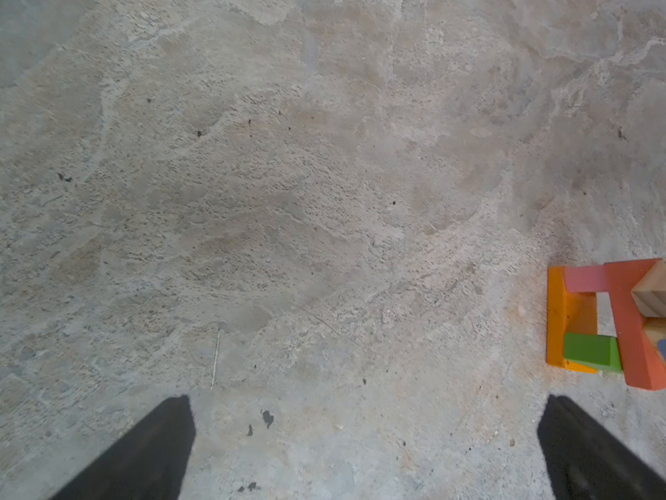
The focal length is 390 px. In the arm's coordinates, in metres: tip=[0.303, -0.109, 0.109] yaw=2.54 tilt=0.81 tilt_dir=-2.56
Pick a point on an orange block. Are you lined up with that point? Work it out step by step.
Orange block: at (572, 308)
Going straight down, the gripper lands at: (283, 366)
Error right in the picture: about 0.176 m
Error up in the picture: about 0.023 m
Picture right, in the arm's axes = (cos(yaw), sin(yaw)) = (cos(2.54), sin(2.54)) = (-0.824, 0.566)
Picture up, in the arm's axes = (-sin(yaw), cos(yaw)) = (-0.566, -0.824)
Move = error right * picture right + error up * picture up = 0.176 * (-0.824, 0.566) + 0.023 * (-0.566, -0.824) = (-0.158, 0.081) m
Target = tip + move = (0.303, -0.109) + (-0.158, 0.081) = (0.145, -0.028) m
Distance to move = sqrt((-0.158)^2 + 0.081^2) = 0.178 m
Lined up (within 0.02 m)? 0.178 >= 0.02, so no
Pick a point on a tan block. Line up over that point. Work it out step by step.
Tan block: at (660, 293)
Going straight down, the gripper lands at: (283, 366)
Error right in the picture: about 0.164 m
Error up in the picture: about 0.029 m
Picture right, in the arm's axes = (cos(yaw), sin(yaw)) = (cos(2.54), sin(2.54)) = (-0.824, 0.566)
Picture up, in the arm's axes = (-sin(yaw), cos(yaw)) = (-0.566, -0.824)
Move = error right * picture right + error up * picture up = 0.164 * (-0.824, 0.566) + 0.029 * (-0.566, -0.824) = (-0.152, 0.069) m
Target = tip + move = (0.303, -0.109) + (-0.152, 0.069) = (0.151, -0.040) m
Distance to move = sqrt((-0.152)^2 + 0.069^2) = 0.167 m
Lined up to begin with (within 0.02 m)? 0.167 >= 0.02, so no
